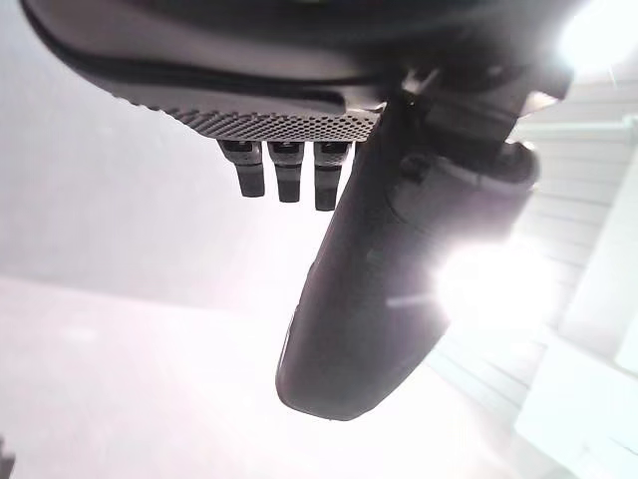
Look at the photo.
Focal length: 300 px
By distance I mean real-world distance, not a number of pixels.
Question: Tell me how far it is between point <346, 333> and point <324, 266>.
Answer: 0.016 meters.

Question: Determine whether point <391, 299> or point <275, 140> is closer to the camera.
Answer: Point <391, 299>.

Question: What's the spatial distance between point <327, 240> and point <275, 140>?
Answer: 0.051 meters.

